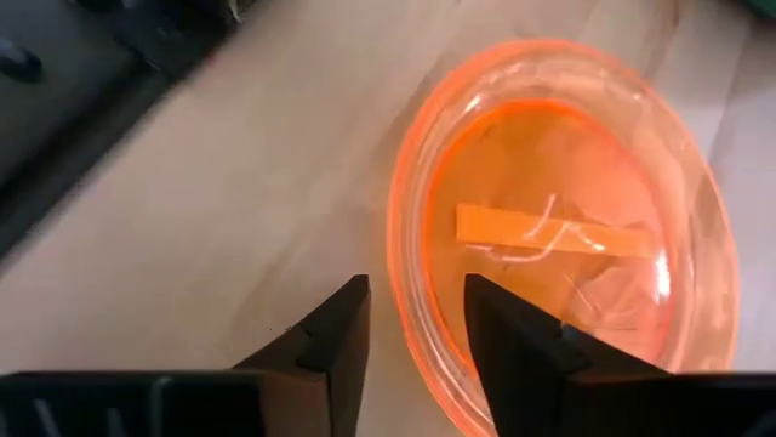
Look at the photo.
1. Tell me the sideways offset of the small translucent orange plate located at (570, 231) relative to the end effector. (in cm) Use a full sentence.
Measured sideways from the fingers, the position of the small translucent orange plate located at (570, 231) is 6 cm to the right.
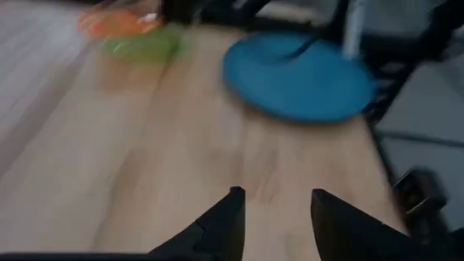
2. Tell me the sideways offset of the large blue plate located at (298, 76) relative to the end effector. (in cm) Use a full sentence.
Measured sideways from the fingers, the position of the large blue plate located at (298, 76) is 6 cm to the right.
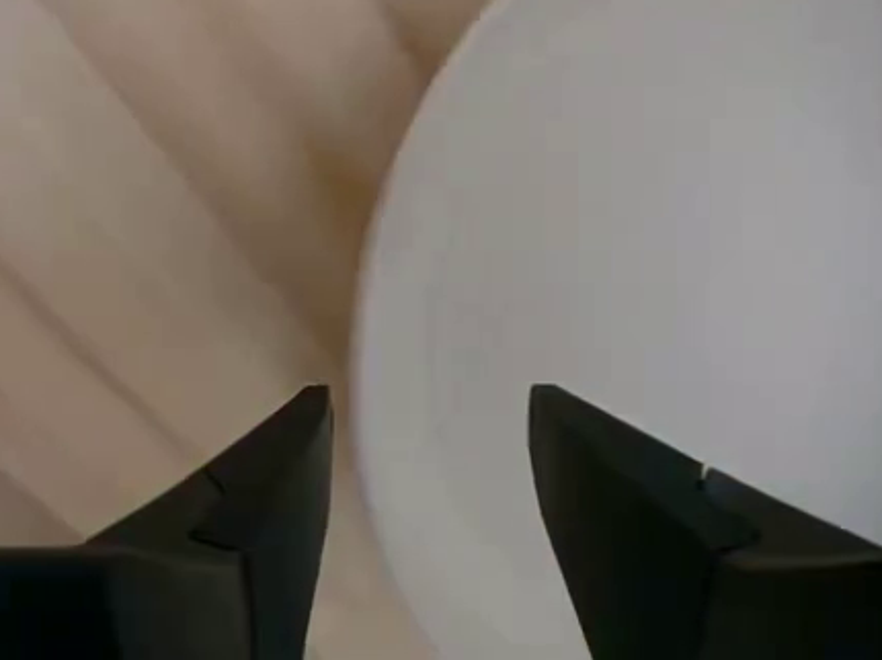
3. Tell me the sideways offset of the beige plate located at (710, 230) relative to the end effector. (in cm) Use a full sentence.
Measured sideways from the fingers, the position of the beige plate located at (710, 230) is 8 cm to the right.
